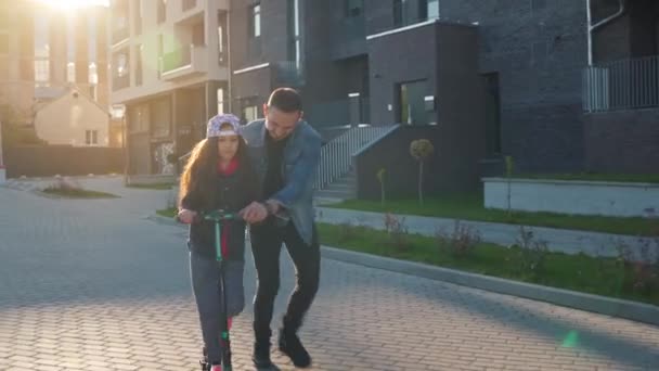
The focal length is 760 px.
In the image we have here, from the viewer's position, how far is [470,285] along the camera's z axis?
8875mm

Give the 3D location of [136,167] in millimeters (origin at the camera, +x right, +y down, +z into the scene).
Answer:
(-12148, -1123, 47500)

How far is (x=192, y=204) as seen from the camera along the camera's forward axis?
15.4ft

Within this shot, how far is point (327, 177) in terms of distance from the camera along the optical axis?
22359 millimetres

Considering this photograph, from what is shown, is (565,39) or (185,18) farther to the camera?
(185,18)

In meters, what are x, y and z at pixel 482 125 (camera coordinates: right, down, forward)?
(4.45, -1.75, 21.97)

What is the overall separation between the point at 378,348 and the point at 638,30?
14075 mm

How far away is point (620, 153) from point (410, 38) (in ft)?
26.8

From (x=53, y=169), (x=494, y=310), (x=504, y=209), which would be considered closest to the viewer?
(x=494, y=310)

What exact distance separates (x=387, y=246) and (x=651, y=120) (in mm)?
6956

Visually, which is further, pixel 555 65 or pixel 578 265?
pixel 555 65

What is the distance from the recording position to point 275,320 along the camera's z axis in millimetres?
6984

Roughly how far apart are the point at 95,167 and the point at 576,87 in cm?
4260

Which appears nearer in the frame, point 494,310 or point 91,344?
point 91,344

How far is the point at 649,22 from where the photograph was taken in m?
17.4

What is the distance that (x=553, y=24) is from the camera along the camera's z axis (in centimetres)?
1938

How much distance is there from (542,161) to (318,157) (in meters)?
15.8

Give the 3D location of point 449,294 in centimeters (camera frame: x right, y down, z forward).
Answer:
(133, 121, 839)

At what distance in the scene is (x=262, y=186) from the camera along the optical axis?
503cm

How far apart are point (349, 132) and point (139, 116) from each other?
2737 centimetres

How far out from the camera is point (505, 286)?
8.47 metres

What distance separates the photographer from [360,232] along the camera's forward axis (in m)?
12.5

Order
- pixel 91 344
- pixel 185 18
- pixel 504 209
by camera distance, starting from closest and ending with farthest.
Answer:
pixel 91 344
pixel 504 209
pixel 185 18
